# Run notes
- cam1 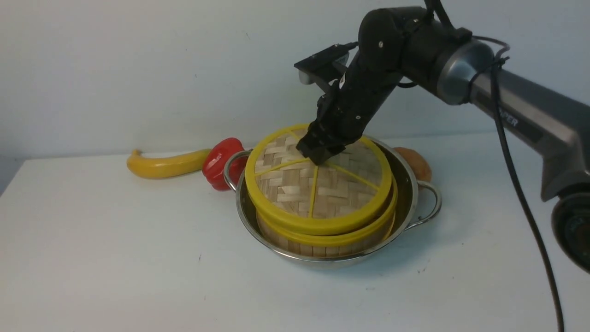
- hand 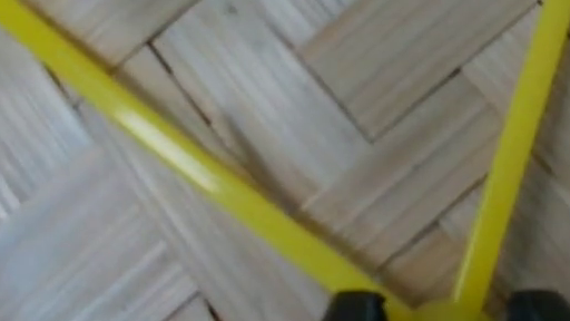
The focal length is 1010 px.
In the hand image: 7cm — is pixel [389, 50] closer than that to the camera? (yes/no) no
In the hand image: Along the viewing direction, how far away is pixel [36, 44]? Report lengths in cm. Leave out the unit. 15.0
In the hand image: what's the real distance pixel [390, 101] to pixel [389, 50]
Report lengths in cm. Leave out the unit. 0.7
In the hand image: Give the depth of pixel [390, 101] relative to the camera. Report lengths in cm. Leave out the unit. 13.8
